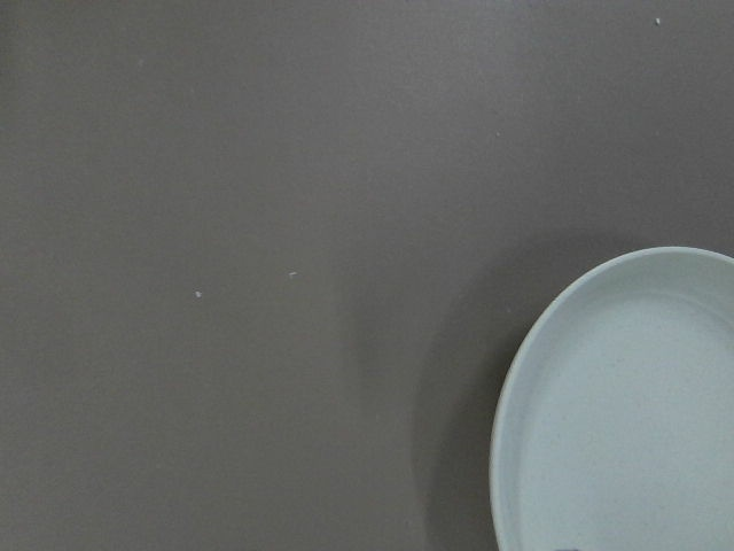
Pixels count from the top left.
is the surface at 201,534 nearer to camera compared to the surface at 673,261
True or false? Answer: True.
